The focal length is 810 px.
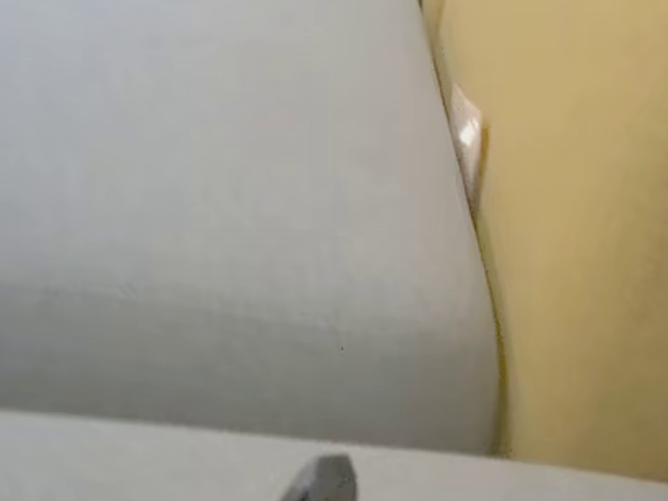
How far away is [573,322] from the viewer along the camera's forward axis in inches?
18.82

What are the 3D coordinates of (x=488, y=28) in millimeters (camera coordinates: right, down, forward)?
(170, -239, 927)

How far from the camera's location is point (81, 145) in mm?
588

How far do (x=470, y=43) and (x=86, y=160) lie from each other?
1.885 feet

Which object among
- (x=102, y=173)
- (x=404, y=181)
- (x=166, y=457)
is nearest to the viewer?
(x=166, y=457)

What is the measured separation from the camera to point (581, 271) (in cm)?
47.5

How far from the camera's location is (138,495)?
31.2cm

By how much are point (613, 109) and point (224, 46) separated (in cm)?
43.0

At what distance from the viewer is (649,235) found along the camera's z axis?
0.418m

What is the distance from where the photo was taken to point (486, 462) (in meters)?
0.379

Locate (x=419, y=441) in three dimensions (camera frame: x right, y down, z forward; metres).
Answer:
(0.054, 0.124, 0.523)

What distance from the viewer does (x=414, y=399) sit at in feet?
1.706

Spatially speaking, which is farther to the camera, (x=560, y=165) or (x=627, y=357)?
(x=560, y=165)

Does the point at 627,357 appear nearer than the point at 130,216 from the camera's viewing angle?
Yes

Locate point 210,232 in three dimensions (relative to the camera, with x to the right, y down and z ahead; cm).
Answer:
(-7.3, -0.9, 53.6)

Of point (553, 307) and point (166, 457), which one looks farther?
point (553, 307)

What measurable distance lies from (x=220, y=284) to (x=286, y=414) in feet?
0.282

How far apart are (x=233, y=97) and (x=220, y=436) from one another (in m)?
0.392

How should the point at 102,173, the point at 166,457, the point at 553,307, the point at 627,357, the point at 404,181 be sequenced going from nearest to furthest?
the point at 166,457 → the point at 627,357 → the point at 553,307 → the point at 102,173 → the point at 404,181

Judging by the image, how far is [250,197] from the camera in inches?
22.80

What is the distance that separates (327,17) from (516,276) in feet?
1.642

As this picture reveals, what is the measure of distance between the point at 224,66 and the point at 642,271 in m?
0.453

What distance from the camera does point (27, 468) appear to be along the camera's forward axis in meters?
0.316
